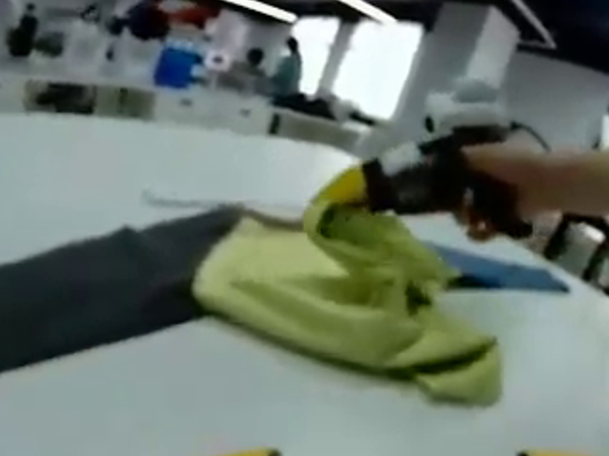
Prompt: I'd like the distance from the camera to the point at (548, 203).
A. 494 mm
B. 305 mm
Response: B. 305 mm

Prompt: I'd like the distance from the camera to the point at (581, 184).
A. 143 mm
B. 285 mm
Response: B. 285 mm

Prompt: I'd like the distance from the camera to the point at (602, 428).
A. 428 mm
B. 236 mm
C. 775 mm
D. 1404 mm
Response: B. 236 mm

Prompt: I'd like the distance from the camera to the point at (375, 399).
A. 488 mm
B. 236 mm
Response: B. 236 mm

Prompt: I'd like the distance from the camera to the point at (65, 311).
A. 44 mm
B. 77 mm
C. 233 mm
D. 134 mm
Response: C. 233 mm

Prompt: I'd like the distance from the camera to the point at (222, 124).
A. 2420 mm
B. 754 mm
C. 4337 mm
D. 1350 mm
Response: A. 2420 mm

